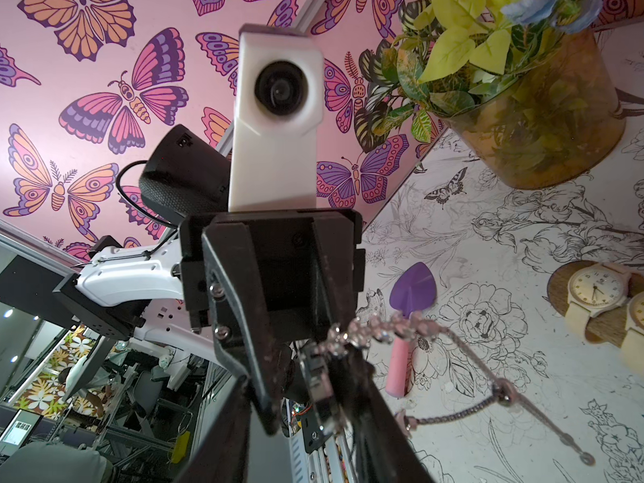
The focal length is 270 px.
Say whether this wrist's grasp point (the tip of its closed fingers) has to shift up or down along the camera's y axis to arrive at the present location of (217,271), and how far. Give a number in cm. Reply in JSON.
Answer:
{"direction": "up", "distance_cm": 3.8}

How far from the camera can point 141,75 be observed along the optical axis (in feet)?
1.80

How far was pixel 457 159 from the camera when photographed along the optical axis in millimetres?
567

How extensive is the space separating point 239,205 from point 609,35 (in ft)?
2.07

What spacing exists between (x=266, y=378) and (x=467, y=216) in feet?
1.57

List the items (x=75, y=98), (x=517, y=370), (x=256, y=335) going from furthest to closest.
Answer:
(x=75, y=98) → (x=517, y=370) → (x=256, y=335)

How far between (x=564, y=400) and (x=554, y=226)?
19.0cm

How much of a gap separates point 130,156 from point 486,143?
0.71 meters

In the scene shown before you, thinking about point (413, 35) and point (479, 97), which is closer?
point (479, 97)

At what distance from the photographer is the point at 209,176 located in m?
0.20

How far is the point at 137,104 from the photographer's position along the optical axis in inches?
22.33

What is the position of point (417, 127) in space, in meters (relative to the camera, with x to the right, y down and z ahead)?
(0.115, -0.129, 0.337)

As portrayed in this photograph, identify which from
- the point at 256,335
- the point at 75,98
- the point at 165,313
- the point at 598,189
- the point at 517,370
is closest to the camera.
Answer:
the point at 256,335

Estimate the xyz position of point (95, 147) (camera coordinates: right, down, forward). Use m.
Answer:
(-0.519, -0.200, 0.579)

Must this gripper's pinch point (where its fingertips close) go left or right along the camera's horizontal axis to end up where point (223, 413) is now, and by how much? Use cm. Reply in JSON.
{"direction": "left", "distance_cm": 2.0}

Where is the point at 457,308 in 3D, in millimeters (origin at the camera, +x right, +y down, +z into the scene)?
(191, 90, 407)

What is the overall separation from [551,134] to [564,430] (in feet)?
0.97

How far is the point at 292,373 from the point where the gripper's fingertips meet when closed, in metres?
0.49

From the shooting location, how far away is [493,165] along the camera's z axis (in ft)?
1.35

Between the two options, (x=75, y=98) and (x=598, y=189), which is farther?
(x=75, y=98)

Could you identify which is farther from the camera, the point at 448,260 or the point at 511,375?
the point at 448,260

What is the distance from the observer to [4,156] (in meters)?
0.55

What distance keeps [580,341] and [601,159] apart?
8.63 inches

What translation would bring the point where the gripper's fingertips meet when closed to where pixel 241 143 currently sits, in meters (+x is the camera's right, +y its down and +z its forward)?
(-0.034, -0.094, 0.035)

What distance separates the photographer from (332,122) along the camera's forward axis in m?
0.67

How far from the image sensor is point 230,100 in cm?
60.4

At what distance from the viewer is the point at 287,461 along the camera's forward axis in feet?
1.62
